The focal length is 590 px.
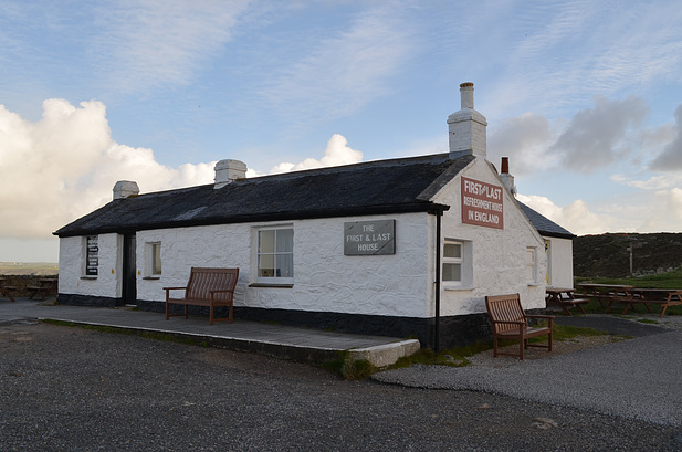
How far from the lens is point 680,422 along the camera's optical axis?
18.8 feet

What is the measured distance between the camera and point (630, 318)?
1633 cm

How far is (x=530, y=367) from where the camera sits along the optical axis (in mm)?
8750

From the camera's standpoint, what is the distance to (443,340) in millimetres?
9888

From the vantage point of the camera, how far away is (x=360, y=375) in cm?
781

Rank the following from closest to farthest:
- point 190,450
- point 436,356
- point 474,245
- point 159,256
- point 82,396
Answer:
point 190,450
point 82,396
point 436,356
point 474,245
point 159,256

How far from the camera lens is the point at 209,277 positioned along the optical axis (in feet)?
41.6

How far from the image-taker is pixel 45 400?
604cm

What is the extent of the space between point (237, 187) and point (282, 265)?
415 cm

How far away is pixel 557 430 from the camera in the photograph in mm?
5403

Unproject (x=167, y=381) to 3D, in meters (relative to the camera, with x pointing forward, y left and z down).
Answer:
(7.14, 2.11, 1.90)

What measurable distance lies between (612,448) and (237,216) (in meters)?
9.11

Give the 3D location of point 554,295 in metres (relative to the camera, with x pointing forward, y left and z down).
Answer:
(17.33, -6.32, 2.06)

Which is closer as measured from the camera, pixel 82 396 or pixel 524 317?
pixel 82 396

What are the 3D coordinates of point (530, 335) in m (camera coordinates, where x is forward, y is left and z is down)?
(9.72, -3.14, 1.82)

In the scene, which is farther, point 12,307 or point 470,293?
point 12,307

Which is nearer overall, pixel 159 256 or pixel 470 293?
pixel 470 293

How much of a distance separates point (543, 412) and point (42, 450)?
466 cm

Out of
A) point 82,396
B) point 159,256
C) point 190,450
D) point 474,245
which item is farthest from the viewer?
point 159,256

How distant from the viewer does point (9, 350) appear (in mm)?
8748

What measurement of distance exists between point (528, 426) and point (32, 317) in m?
11.2

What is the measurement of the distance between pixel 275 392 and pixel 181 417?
1.40 meters

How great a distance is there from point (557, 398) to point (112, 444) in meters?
4.73
